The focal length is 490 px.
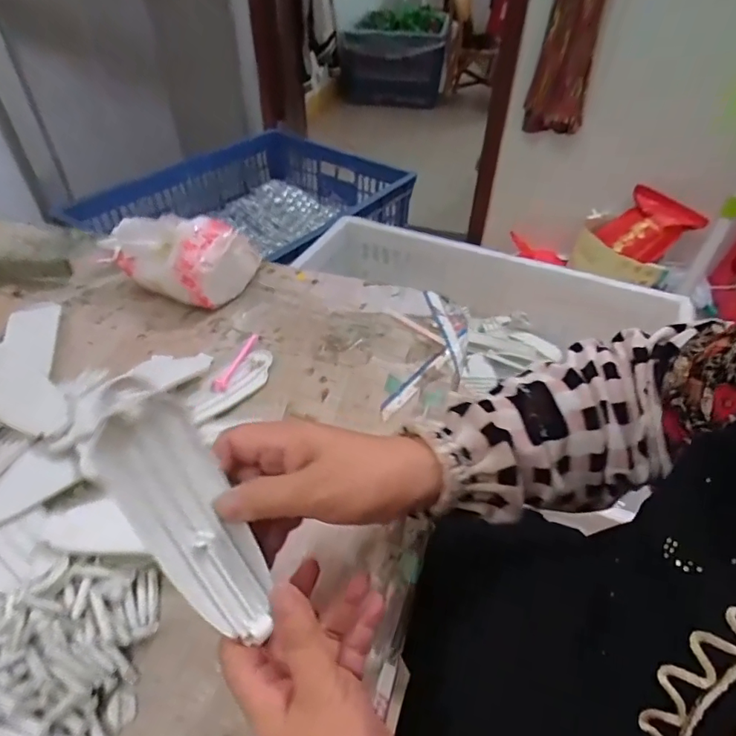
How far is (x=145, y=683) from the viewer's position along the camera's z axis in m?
0.317

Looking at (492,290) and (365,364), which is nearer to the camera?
(365,364)

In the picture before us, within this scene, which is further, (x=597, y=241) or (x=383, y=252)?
(x=597, y=241)

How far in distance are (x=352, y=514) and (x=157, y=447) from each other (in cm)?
10.9

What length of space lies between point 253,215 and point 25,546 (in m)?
1.675

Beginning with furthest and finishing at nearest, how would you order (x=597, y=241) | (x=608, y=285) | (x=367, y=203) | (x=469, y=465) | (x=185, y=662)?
(x=597, y=241) > (x=367, y=203) > (x=608, y=285) > (x=185, y=662) > (x=469, y=465)

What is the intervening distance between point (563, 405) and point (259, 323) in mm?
375

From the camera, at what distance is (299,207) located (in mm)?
1873

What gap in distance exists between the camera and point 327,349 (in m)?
0.549

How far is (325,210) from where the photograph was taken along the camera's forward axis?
5.884 feet

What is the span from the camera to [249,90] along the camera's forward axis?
1938 mm

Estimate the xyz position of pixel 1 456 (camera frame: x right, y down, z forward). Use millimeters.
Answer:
(-291, 70, 393)

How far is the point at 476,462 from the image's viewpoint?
0.293m

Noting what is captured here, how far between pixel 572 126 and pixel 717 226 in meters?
0.615

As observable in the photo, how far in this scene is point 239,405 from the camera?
47.9cm

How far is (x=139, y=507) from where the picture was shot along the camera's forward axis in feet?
0.828

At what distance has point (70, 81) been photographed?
1.719 meters

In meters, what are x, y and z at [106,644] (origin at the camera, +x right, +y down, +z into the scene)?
(-0.170, 0.180, 0.321)

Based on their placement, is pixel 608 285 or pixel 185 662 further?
pixel 608 285

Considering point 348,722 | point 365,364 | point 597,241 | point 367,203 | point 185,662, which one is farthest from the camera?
point 597,241

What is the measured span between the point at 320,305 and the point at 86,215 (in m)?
1.237

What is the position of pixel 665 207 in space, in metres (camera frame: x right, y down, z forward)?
(1.089, -0.591, 1.802)

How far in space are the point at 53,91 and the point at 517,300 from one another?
5.704 ft
